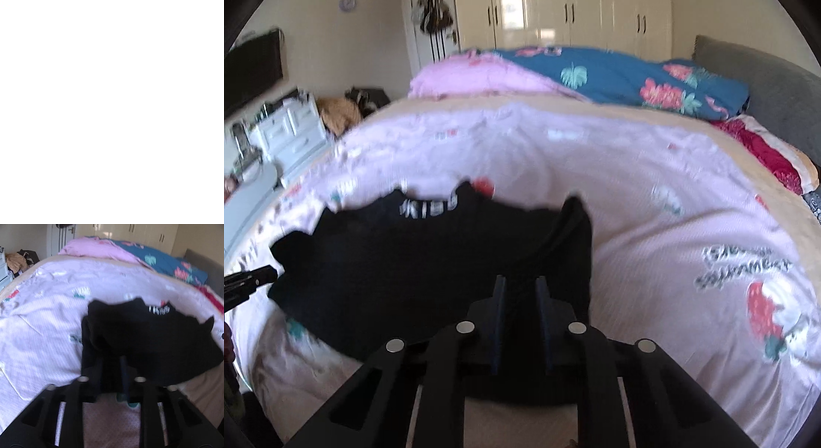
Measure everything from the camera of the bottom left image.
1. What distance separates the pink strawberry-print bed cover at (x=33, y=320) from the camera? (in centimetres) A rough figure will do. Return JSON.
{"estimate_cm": 19}
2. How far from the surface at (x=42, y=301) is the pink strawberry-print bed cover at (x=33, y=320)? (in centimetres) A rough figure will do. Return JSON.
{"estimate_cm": 6}
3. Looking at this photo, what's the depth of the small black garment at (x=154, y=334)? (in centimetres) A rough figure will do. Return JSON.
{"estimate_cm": 22}
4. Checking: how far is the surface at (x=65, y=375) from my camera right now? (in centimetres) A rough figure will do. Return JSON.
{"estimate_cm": 15}
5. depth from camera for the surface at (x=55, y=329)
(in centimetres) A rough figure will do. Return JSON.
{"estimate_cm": 20}
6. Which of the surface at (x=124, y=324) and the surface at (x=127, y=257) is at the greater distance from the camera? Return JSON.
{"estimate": "surface at (x=127, y=257)"}
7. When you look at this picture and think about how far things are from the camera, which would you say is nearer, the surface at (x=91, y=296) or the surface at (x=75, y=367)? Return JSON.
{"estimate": "surface at (x=75, y=367)"}
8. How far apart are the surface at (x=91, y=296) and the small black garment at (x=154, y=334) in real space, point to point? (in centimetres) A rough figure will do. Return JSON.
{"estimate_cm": 20}
